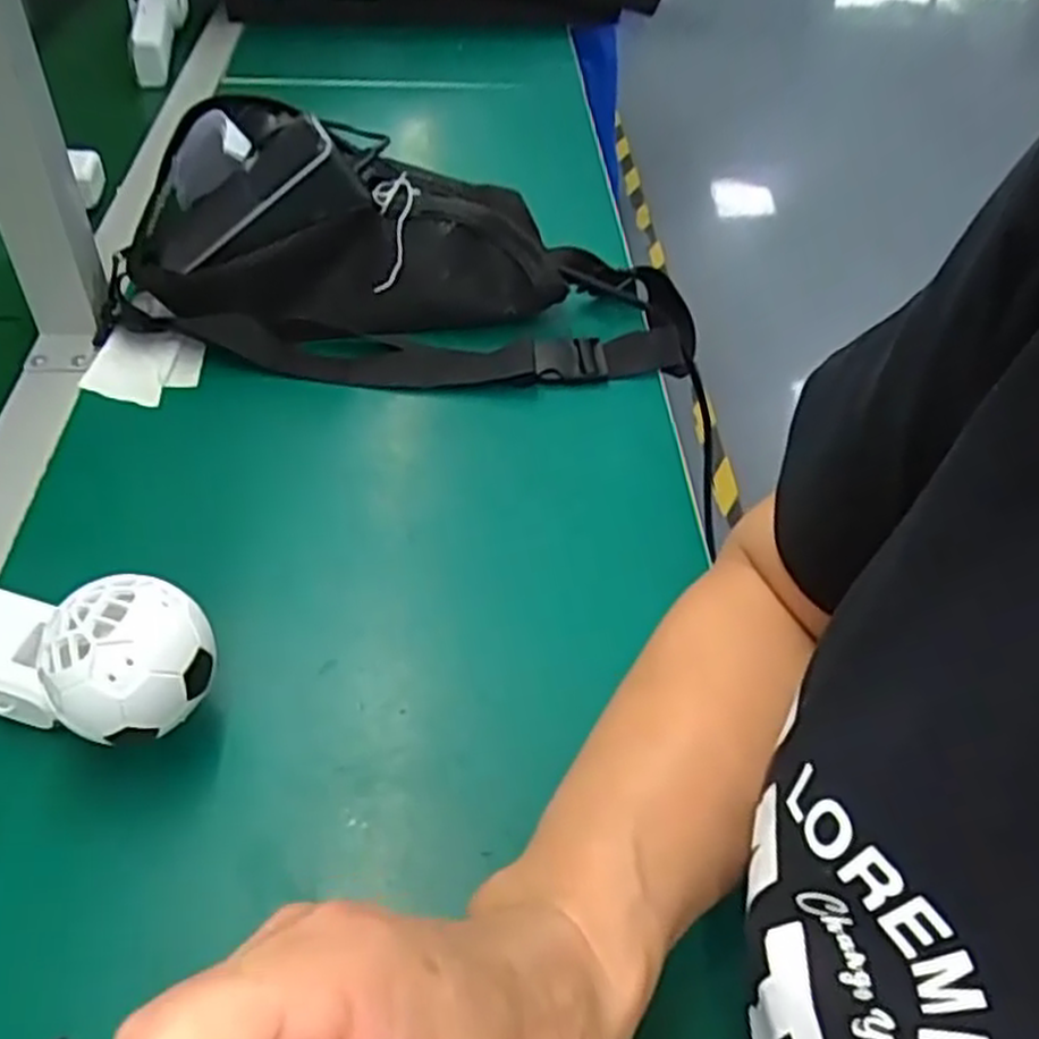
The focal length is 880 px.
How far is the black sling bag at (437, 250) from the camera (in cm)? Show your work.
Opposite edges: (152, 196), (691, 370)
Actual size ≈ 34.7 cm
Apparent size = √((691 − 152)² + (370 − 196)²) = 566 px
Depth = focal length × actual size ÷ apparent size = 880 × 34.7 ÷ 566 = 54.0 cm
